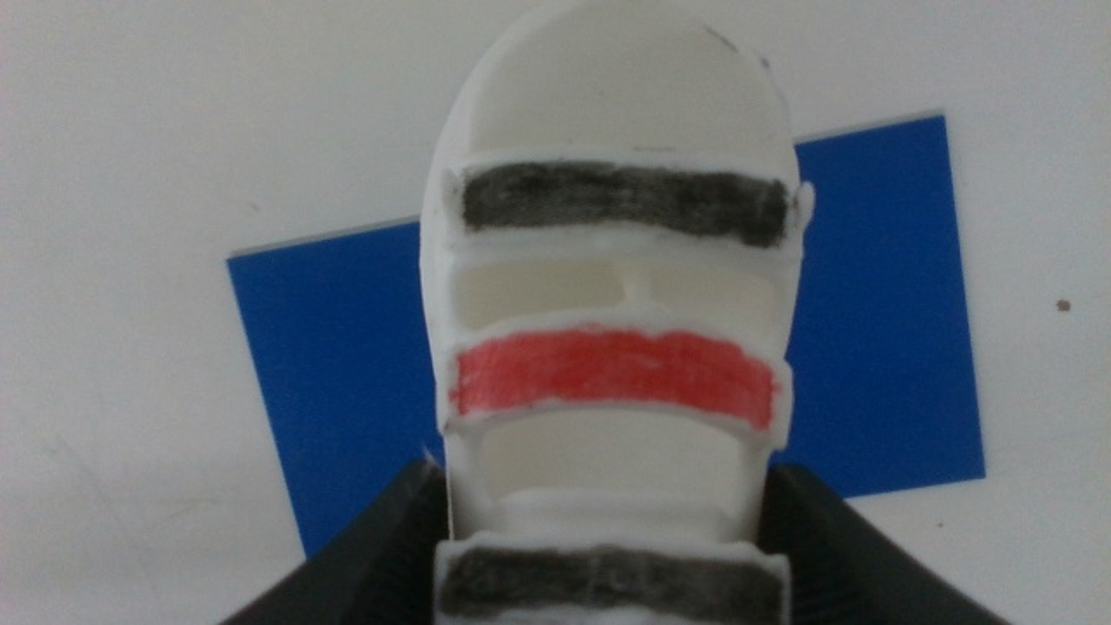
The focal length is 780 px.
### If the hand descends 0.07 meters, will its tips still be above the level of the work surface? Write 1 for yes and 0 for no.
1

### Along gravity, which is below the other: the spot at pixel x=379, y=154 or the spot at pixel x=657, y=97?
the spot at pixel x=379, y=154

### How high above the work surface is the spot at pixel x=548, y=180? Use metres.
0.119 meters

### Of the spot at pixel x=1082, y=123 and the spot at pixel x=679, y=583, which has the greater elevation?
the spot at pixel x=679, y=583

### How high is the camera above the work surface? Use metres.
0.209 meters

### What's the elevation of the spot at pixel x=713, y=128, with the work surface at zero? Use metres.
0.113 meters

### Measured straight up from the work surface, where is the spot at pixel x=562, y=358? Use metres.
0.123 meters

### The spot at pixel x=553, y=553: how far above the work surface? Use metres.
0.131 meters

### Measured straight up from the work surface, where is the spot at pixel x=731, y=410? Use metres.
0.118 meters

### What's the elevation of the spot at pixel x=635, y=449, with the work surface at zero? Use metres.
0.123 meters

